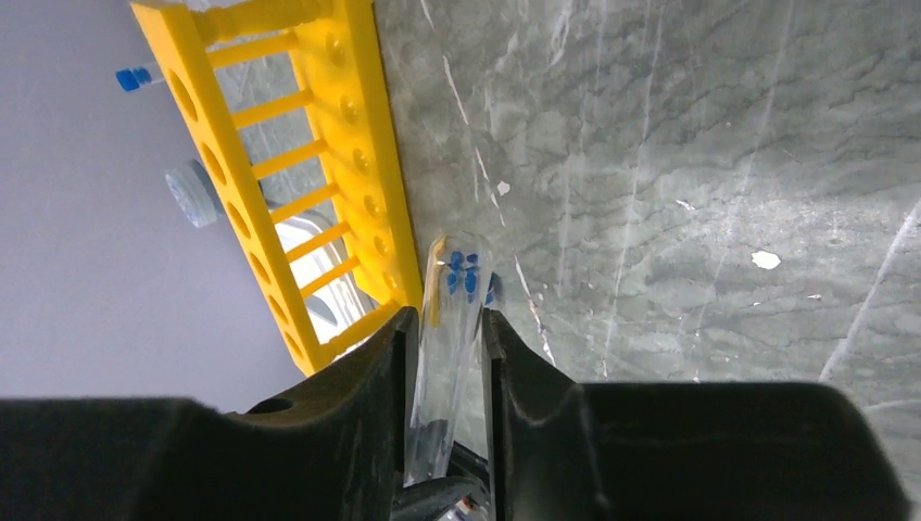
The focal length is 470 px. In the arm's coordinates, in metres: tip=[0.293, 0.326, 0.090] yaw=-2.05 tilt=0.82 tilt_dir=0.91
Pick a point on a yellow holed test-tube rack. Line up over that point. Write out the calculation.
Yellow holed test-tube rack: at (317, 29)
Going straight down, the gripper lands at: (596, 214)
Error right in the image ≈ -0.165 m
Error up in the image ≈ 0.040 m
Image right, in the arm's axes = (cos(yaw), sin(yaw)) = (cos(-2.05), sin(-2.05)) = (-0.461, -0.887)
Image up, in the arm's axes = (-sin(yaw), cos(yaw)) = (0.887, -0.461)
Move = error right · image right + error up · image up = -0.165 · (-0.461, -0.887) + 0.040 · (0.887, -0.461) = (0.112, 0.128) m
Goal = tip + move = (0.293, 0.326) + (0.112, 0.128) = (0.405, 0.454) m
Distance to move = √(0.112² + 0.128²) = 0.170 m
Lined up already (within 0.02 m)? 0.170 ≥ 0.02, so no
